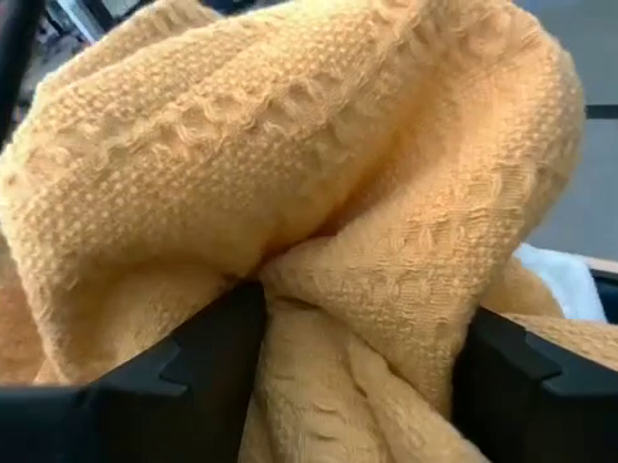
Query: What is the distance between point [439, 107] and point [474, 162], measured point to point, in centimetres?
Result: 1.6 centimetres
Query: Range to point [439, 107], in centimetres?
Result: 8.8 centimetres
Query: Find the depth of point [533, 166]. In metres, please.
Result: 0.078 metres
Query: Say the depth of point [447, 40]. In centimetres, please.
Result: 8.5 centimetres
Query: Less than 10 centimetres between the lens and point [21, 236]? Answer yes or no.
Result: yes
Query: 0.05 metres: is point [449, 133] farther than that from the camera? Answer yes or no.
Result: yes
